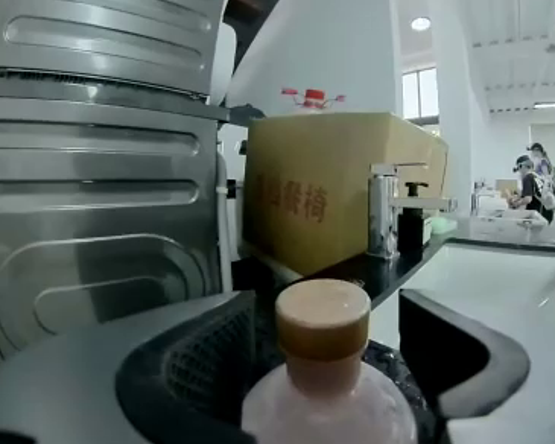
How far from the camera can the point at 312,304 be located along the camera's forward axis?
8.4cm

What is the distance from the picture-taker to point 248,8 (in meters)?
1.25

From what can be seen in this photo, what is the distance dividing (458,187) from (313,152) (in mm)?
1416

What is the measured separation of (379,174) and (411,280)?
0.19 meters

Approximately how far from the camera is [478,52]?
182.4cm

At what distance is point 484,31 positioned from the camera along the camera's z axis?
1.45 metres

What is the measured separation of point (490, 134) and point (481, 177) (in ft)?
3.85

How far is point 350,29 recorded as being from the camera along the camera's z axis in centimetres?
95.1

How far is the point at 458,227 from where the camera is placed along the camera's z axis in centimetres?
54.5

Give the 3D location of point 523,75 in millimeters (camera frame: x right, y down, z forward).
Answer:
(3990, -2345, 1916)

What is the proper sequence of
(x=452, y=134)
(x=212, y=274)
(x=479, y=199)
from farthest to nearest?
(x=452, y=134) > (x=479, y=199) > (x=212, y=274)

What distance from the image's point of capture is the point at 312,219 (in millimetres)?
584

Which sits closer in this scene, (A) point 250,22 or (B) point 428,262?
(B) point 428,262

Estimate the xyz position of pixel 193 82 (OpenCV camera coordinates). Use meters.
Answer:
(-0.183, -0.273, 0.421)

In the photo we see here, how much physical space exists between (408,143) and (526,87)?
5.08 m

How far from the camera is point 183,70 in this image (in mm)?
402

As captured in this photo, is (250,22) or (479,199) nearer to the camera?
(479,199)

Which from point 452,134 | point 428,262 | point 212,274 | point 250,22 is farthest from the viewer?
point 250,22

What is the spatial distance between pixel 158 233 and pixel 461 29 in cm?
228.9

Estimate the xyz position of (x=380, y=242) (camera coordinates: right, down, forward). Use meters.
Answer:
(0.180, 0.041, 0.381)

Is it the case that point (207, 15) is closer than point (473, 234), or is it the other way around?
point (207, 15)

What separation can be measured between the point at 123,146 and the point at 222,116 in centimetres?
20.8

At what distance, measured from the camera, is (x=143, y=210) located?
0.42 metres
